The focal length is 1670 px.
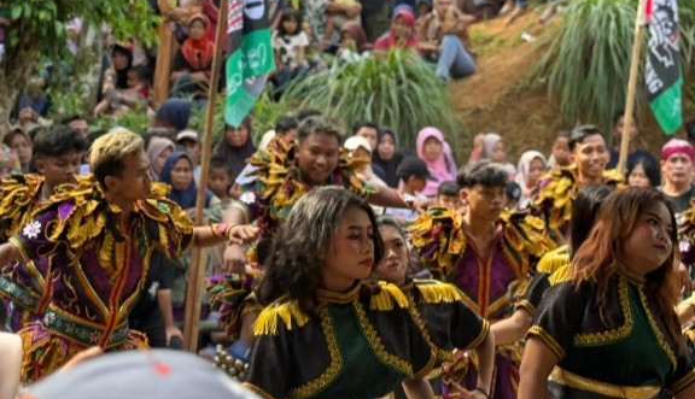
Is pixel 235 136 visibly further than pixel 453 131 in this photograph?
No

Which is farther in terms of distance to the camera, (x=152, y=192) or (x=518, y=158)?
(x=518, y=158)

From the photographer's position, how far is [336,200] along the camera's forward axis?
5769 millimetres

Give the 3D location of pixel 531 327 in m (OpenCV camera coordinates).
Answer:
(0.68, 0.47, 6.19)

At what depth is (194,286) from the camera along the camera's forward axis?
29.8ft

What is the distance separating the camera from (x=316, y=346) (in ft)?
18.5

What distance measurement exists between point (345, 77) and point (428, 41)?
2.06 meters

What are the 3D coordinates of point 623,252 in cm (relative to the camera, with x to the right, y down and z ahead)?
(103, 20, 627)

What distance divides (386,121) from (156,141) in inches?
183

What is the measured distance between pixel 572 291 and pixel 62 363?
2704 millimetres

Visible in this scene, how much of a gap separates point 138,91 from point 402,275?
35.6 ft

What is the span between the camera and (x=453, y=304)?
620 cm

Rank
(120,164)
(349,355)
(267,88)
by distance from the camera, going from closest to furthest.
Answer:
(349,355), (120,164), (267,88)

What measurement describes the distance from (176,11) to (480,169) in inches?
363

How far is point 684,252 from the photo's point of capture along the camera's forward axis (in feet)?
28.0

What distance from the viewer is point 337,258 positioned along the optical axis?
18.7 feet

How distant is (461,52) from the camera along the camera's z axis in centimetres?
1836

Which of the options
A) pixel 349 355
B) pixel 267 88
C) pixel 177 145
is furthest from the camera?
pixel 267 88

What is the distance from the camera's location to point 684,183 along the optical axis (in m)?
11.0

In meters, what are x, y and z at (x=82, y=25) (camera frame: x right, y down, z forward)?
(-2.54, -1.67, 16.01)

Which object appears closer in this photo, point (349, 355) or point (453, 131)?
point (349, 355)

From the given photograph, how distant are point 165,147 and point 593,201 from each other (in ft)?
19.6

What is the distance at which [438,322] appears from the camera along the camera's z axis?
6096mm
